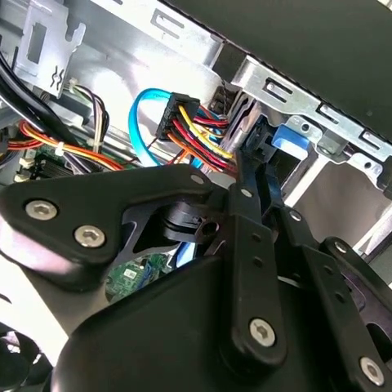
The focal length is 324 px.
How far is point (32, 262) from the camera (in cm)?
6.6
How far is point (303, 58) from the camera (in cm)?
11.5
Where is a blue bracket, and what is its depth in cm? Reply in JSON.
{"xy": [290, 134], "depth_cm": 14.3}
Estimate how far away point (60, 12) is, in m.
0.21
